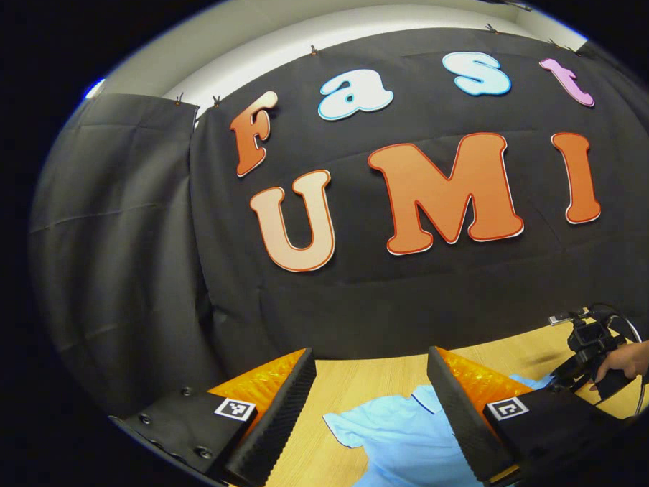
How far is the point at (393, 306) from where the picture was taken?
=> Around 0.629 metres.
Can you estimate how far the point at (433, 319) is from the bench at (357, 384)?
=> Around 0.318 metres.
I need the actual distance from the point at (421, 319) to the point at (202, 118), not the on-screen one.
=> Around 1.504 metres.
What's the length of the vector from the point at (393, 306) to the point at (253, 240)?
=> Around 0.561 metres.
